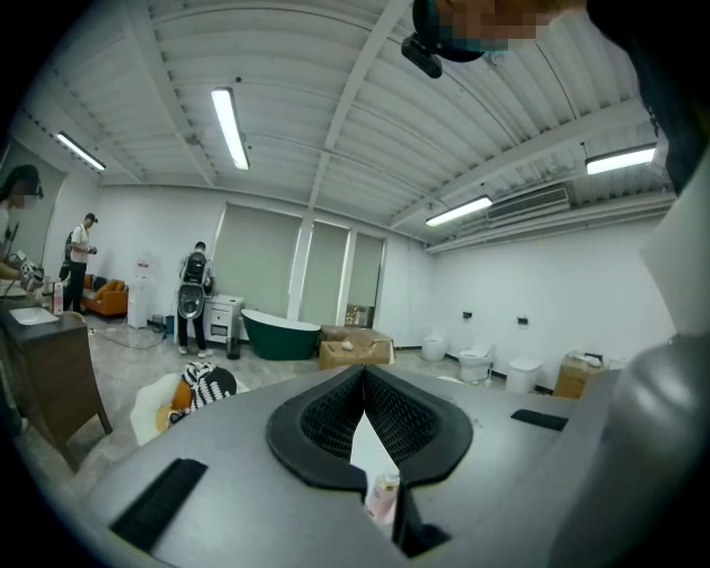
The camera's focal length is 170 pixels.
Query: How far does the point at 296,168 lie from the point of view of this shot?
Options: 1.36 meters | 3.03 meters | 2.03 meters | 4.52 meters
Result: 2.03 meters
Query: Estimate how far from the lens the point at 270,154 is.
Options: 1.74 meters | 1.06 meters
Result: 1.74 meters
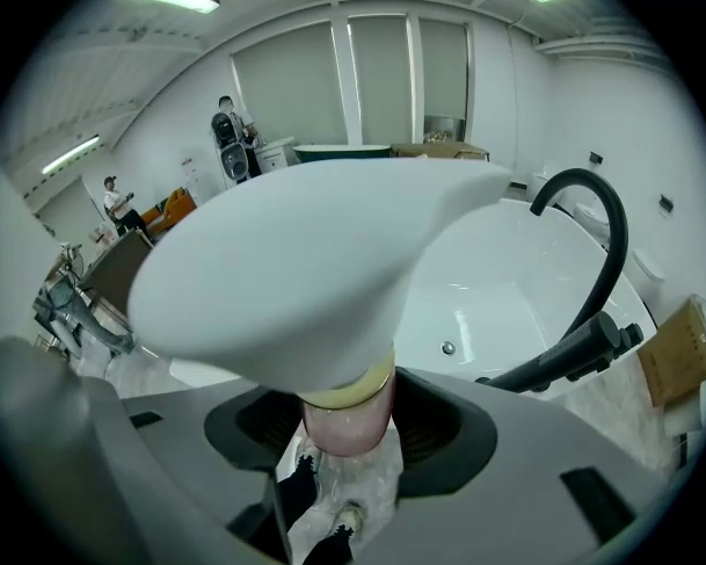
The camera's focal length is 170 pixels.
Query: How far does the point at 512,317 lie from the point of view of this shot?
Options: 0.64 meters | 0.31 meters
Result: 0.64 meters
Query: Estimate how far from the lens the point at 445,147 is.
Options: 2.55 meters | 1.22 meters
Result: 1.22 meters
